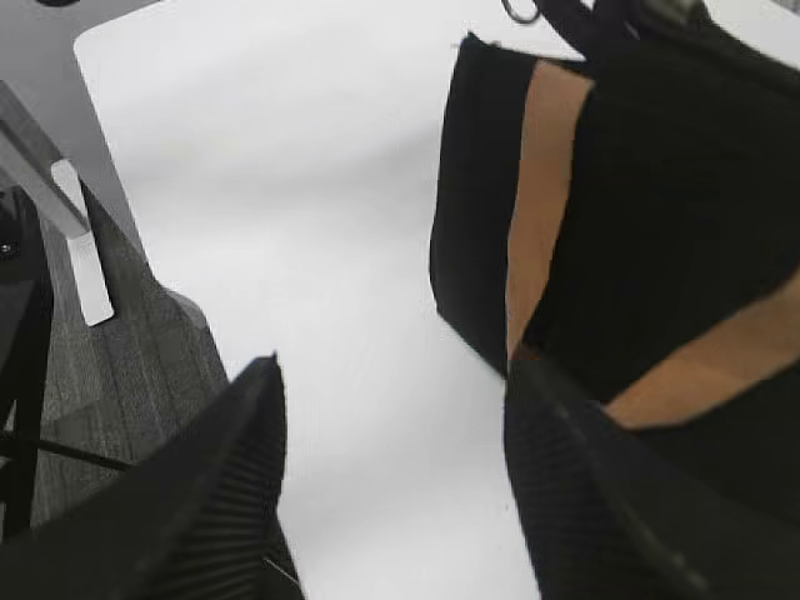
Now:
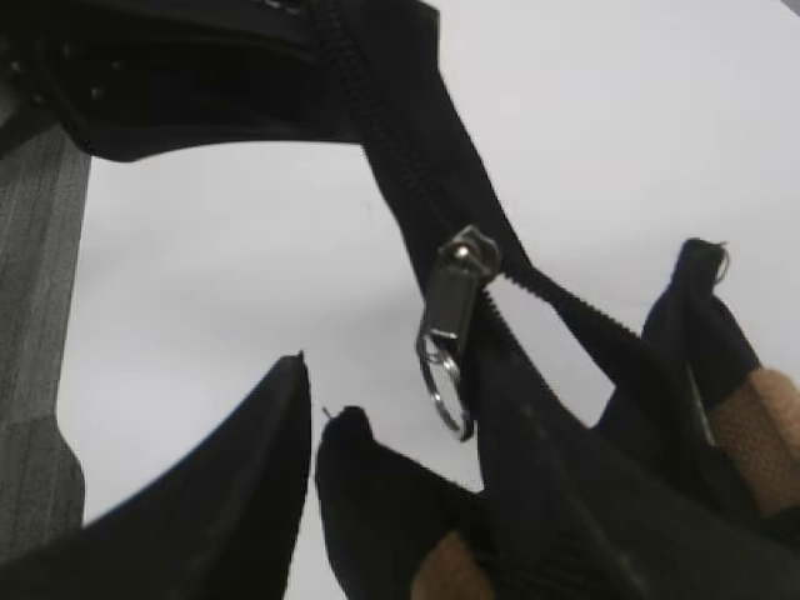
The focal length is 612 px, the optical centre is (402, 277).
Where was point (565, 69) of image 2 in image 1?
out of view
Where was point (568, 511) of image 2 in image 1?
on the gripper
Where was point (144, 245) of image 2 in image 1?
[184, 157]
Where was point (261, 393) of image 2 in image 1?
on the gripper
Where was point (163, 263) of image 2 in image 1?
[206, 164]
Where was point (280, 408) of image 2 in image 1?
on the gripper
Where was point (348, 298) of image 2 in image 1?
[366, 152]
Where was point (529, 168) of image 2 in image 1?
hidden
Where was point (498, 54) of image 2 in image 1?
out of view
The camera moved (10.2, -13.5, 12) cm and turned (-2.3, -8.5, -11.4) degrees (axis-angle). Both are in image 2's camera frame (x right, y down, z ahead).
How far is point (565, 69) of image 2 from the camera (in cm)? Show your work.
Same point in image 1: out of view, so can't triangulate
Depth by eye ≈ 47.2 cm
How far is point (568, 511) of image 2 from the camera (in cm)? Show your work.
Same point in image 1: it moves with the camera, so can't triangulate
Depth by eye ≈ 7.0 cm
